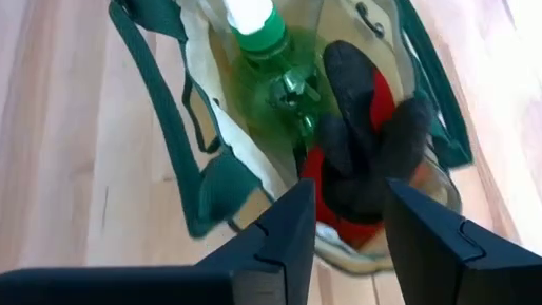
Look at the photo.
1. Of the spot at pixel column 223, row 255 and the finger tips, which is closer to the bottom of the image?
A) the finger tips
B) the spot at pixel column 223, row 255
B
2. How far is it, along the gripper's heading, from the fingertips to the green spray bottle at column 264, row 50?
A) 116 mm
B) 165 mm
A
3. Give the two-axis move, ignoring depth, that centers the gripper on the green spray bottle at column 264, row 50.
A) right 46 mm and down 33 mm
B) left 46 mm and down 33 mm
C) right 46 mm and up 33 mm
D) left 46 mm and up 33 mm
D
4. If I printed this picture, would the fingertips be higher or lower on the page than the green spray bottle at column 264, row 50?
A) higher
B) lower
B
